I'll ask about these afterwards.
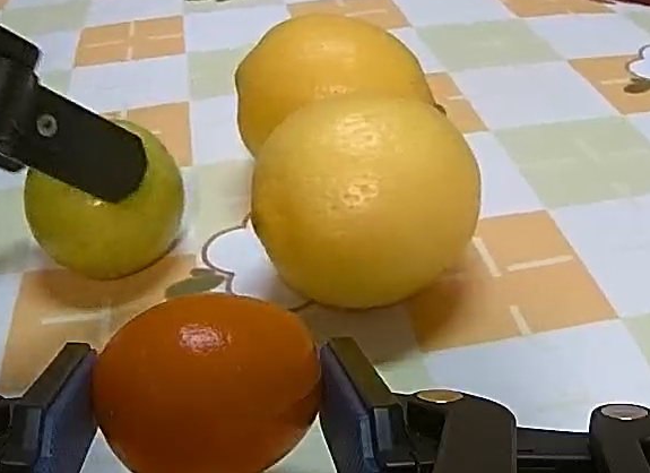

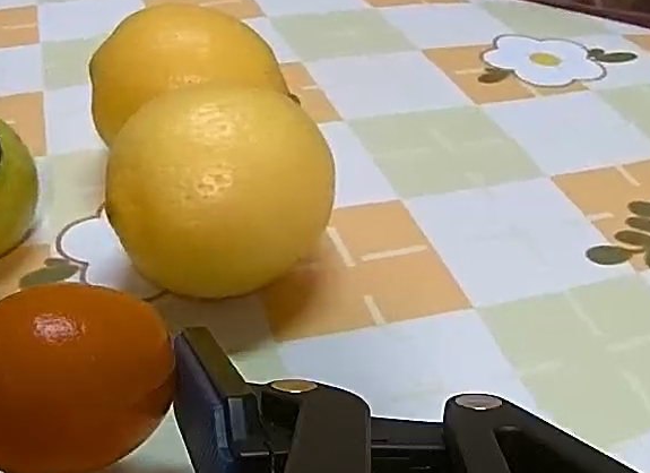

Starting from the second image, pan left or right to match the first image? left
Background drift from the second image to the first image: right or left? right
